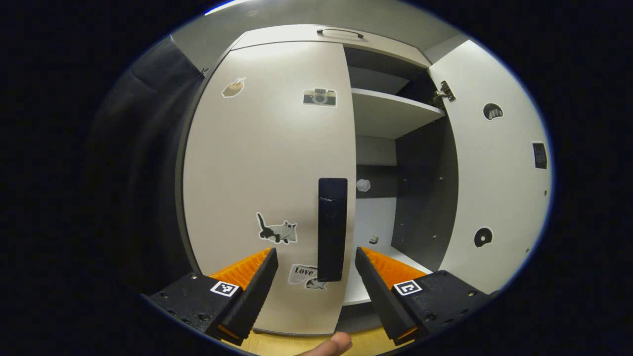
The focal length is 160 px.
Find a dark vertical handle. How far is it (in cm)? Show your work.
Pixel: (333, 186)
Opposite edges: (318, 229), (346, 230)
Size in the image = sqrt((346 - 318)^2 + (230 - 229)^2) = 28 px
Physical size ≈ 2.8 cm
Distance = focal length * physical size / size in the image = 160 * 2.8 / 28 = 16.0 cm
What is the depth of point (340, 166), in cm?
18.4
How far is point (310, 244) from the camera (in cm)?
18.2
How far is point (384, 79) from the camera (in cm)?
32.6
